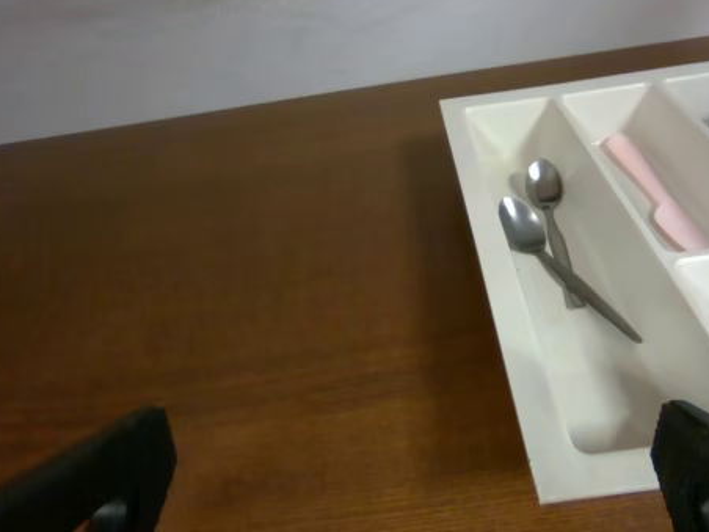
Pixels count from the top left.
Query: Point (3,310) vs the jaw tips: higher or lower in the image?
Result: higher
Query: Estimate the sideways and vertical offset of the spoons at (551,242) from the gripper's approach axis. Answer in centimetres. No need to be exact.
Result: 9 centimetres right and 8 centimetres down
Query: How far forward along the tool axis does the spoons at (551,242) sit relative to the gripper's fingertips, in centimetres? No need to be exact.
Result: 24 centimetres
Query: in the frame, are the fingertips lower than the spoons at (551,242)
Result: yes
